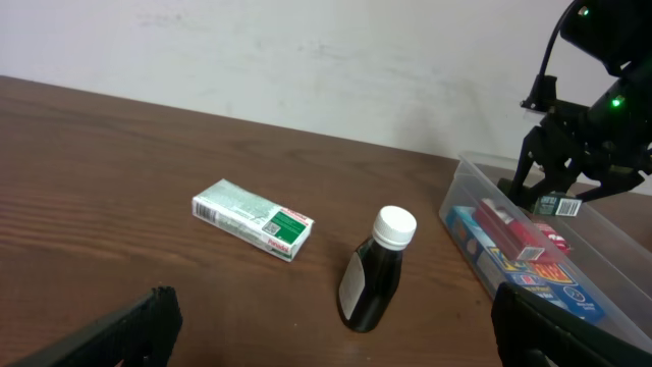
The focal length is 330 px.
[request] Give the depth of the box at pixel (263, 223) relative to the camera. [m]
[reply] 0.333 m
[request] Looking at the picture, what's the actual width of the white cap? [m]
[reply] 0.030 m
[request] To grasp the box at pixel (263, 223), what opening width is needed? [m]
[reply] 0.048 m
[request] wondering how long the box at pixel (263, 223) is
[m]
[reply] 0.123 m
